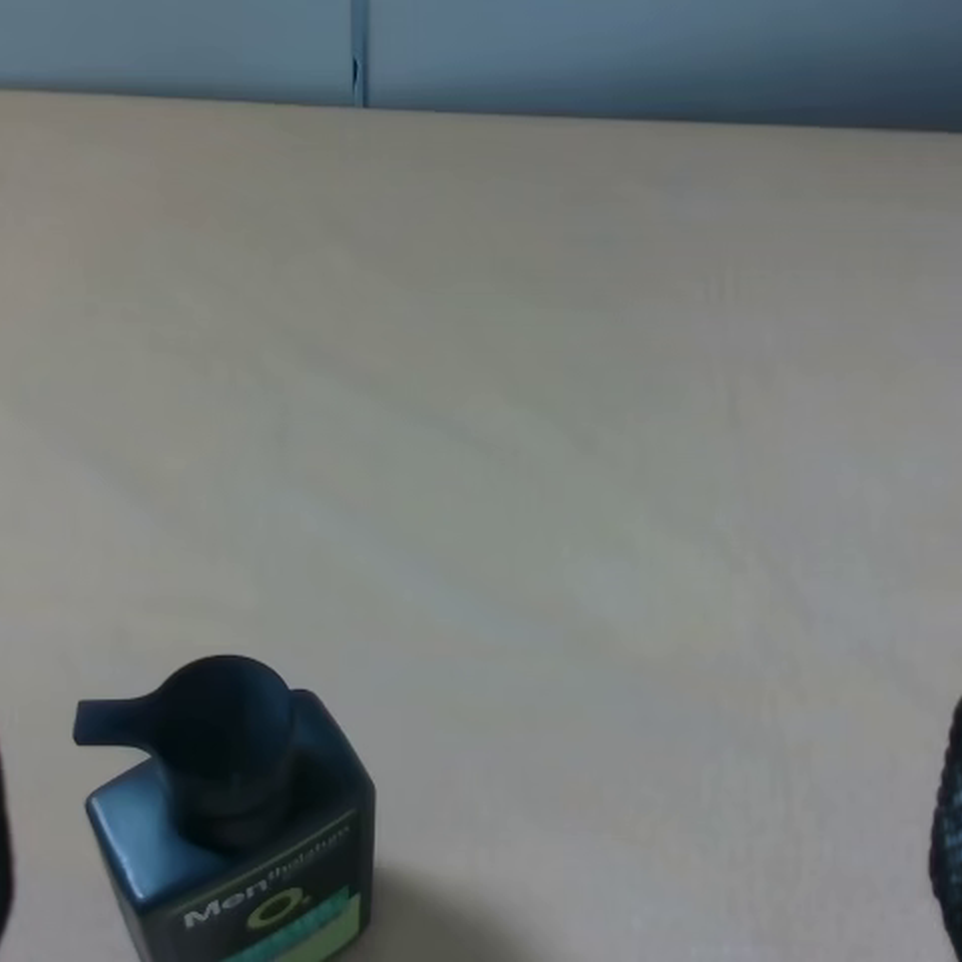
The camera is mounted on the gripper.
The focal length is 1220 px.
Can you see if the bottle is left of the fingertips? Return a boolean.
Answer:
true
For this image, determine the depth of the bottle. No need to be exact. Answer in a sentence.
Answer:
The bottle sits about 11 inches away.
